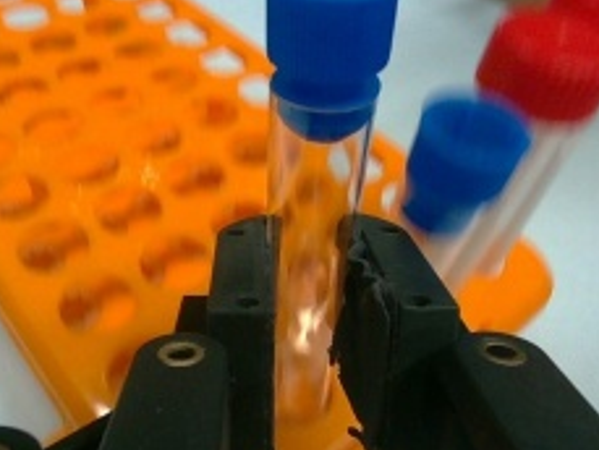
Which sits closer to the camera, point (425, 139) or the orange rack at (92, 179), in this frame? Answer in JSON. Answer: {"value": "point (425, 139)"}
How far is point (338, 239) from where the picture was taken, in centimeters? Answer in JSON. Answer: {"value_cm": 8}
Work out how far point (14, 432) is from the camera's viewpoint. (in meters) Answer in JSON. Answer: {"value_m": 0.06}
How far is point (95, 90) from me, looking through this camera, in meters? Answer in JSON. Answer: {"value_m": 0.19}
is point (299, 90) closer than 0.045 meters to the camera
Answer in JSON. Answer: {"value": false}
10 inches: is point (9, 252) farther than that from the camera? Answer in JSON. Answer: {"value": false}
